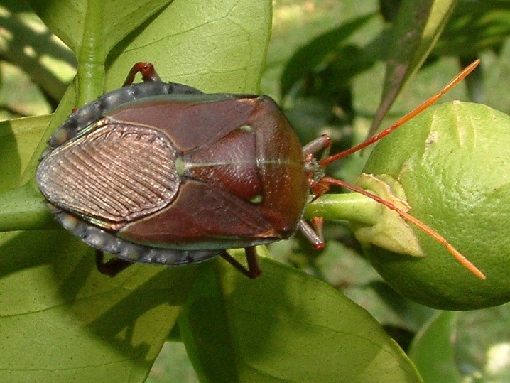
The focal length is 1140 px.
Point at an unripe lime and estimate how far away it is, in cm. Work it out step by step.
Location: (471, 205)
Edge pixels: (461, 103), (481, 306)
Size in the image = √((481 − 461)² + (306 − 103)²) = 204 px
Actual size ≈ 1.8 cm
Depth = focal length × actual size / size in the image = 1140 × 1.8 / 204 = 10.1 cm
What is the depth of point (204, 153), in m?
0.105
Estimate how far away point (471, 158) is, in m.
0.100
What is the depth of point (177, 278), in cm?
10.7
